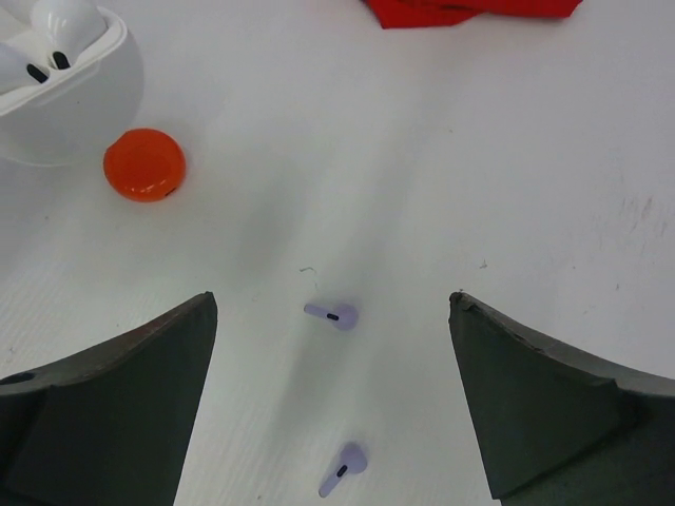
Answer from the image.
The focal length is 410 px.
[request] does the gripper's pointing line pass within 5 centimetres of the white earbud seen at (69, 25)
[reply] No.
[request] Where along the depth axis is the white earbud seen at (69, 25), counting from the camera, in cm? Leave out the unit.
[reply] 9.9
